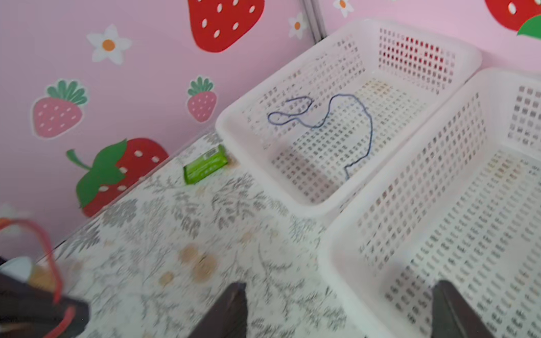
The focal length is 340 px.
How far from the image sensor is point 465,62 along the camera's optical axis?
447 mm

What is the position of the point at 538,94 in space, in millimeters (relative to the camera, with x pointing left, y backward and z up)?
(-337, -370, 85)

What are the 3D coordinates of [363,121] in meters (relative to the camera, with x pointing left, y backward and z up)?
(-0.162, -0.572, 0.077)

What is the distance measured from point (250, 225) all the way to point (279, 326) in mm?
145

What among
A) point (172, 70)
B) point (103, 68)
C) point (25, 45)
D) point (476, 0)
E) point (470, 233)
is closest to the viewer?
point (470, 233)

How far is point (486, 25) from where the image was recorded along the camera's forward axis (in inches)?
18.12

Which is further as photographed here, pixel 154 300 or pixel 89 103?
pixel 89 103

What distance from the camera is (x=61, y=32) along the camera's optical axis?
57.8 cm

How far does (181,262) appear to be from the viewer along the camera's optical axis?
0.550 metres

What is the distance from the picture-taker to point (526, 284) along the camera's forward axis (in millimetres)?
342

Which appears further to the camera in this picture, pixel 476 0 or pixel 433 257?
pixel 476 0

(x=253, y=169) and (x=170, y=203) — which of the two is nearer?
(x=253, y=169)

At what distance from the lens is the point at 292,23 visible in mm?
793

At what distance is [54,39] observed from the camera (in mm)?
579

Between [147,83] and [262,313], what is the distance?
1.457 ft

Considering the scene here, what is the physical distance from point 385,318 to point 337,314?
11.7 centimetres

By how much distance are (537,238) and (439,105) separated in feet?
0.593

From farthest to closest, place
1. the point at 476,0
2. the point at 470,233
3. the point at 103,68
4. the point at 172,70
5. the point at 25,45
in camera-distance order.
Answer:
the point at 172,70 → the point at 103,68 → the point at 25,45 → the point at 476,0 → the point at 470,233

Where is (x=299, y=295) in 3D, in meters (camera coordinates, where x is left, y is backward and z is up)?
(-0.040, -0.448, -0.140)

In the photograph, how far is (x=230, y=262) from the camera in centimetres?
51.7

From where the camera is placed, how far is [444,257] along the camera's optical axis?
1.286 feet

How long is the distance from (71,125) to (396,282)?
1.868 ft

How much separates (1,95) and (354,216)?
1.788 feet
